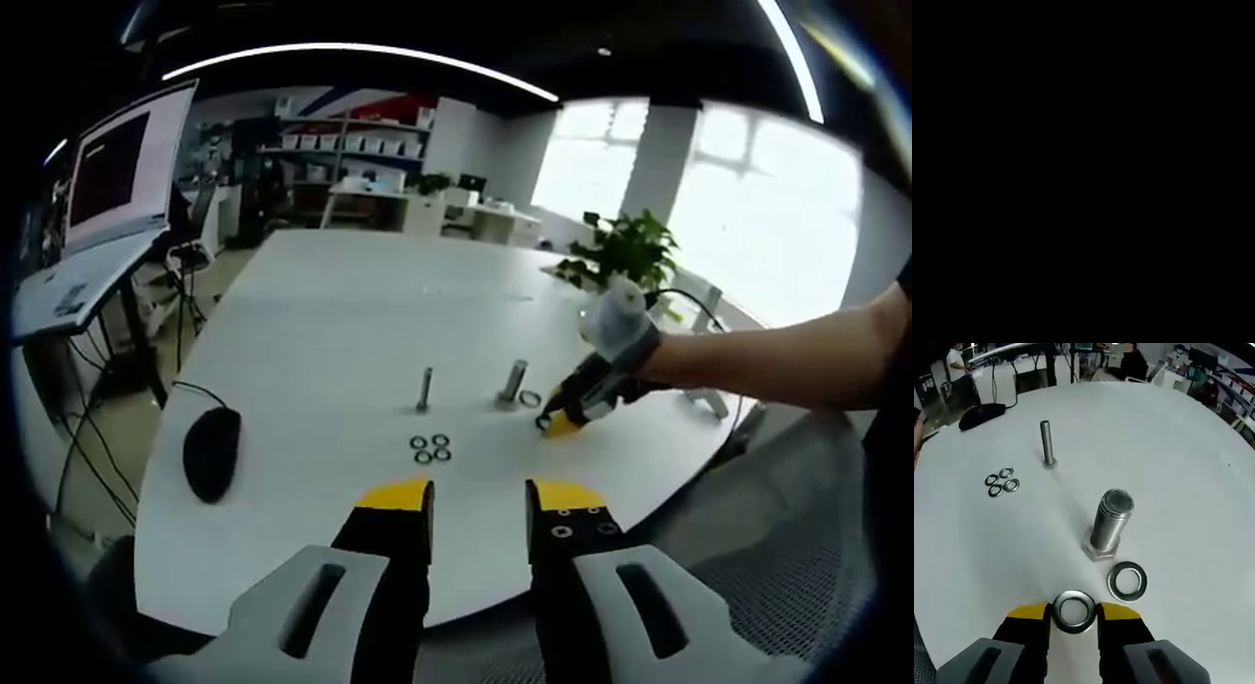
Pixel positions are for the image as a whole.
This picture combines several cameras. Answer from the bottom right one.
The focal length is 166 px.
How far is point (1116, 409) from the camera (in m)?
0.274
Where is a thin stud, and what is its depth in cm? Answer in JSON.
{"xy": [1047, 444], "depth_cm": 15.9}
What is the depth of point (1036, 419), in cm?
24.9
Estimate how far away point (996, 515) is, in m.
0.160
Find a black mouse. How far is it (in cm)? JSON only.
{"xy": [980, 412], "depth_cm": 24.4}
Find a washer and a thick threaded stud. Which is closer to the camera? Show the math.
Washer: pixel (1074, 610), depth ~ 12.1 cm
Thick threaded stud: pixel (1107, 523), depth ~ 9.4 cm
Comparison: 9.4 < 12.1
Closer to the camera: thick threaded stud
